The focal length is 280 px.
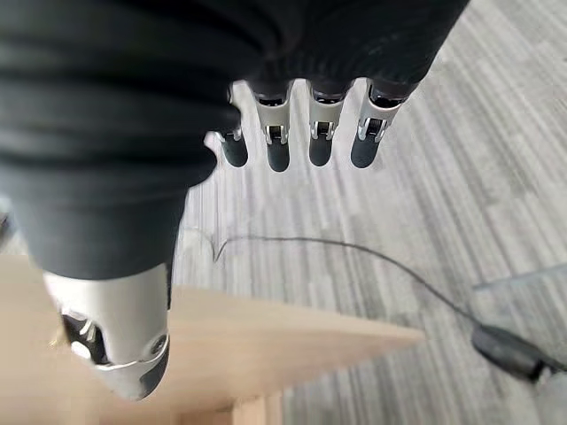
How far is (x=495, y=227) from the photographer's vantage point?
572 millimetres

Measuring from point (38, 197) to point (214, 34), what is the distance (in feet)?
0.117

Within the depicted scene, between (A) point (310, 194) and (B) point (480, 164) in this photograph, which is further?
(A) point (310, 194)

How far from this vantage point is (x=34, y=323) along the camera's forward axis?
0.130 metres

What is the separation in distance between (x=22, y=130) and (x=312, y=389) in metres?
0.788

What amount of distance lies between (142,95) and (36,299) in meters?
0.133

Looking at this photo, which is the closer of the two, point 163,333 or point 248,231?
point 163,333

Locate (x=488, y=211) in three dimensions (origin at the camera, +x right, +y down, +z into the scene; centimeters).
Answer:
(45.9, -3.1, 58.7)

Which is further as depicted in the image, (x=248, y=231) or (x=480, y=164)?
(x=248, y=231)

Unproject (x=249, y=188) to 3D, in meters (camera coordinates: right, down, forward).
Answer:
(-0.079, -0.145, 1.057)

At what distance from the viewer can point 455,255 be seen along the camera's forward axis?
59.5 centimetres

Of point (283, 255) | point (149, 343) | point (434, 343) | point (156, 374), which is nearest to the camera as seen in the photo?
point (149, 343)

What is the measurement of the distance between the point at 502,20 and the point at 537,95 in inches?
9.73

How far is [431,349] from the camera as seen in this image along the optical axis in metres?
0.570

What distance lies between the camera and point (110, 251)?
0.048 metres

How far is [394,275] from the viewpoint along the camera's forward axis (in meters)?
0.658

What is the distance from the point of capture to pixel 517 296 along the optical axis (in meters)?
0.517

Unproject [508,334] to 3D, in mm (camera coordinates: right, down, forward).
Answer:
(431, 196, 502)

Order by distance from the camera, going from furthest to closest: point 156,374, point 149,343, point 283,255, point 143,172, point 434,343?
point 283,255
point 434,343
point 156,374
point 149,343
point 143,172

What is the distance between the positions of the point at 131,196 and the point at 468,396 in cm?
69.0

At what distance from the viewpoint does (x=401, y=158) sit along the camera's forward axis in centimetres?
73.7

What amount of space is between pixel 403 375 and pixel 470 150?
0.524 metres

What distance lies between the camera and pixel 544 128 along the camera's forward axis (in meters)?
0.574
